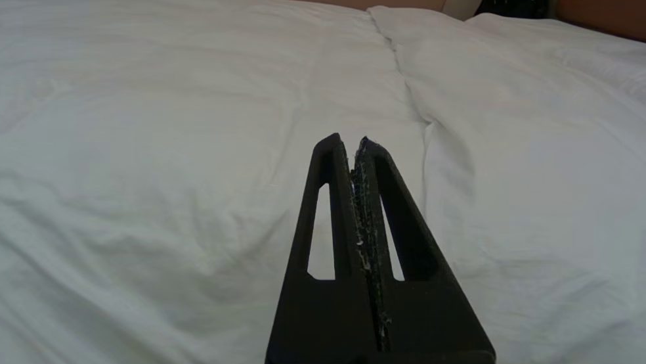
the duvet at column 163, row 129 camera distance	50.7 centimetres
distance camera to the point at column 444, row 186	45.7 centimetres
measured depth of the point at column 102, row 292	42.7 centimetres
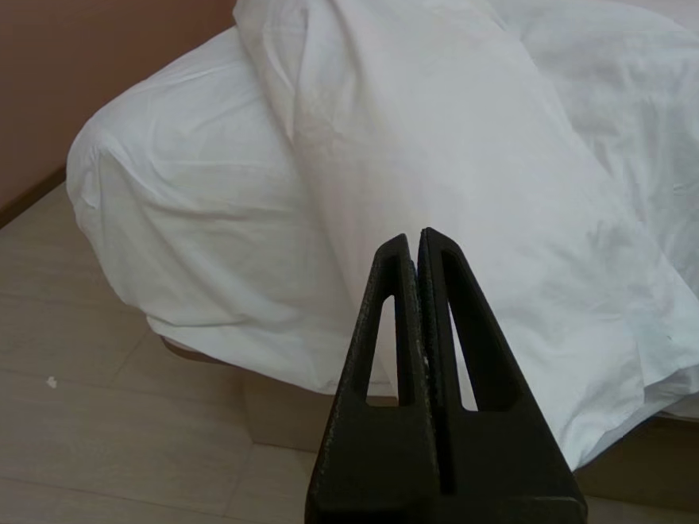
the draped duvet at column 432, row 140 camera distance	40.0 centimetres
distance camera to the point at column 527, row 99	44.7 centimetres
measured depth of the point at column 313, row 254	49.7 centimetres
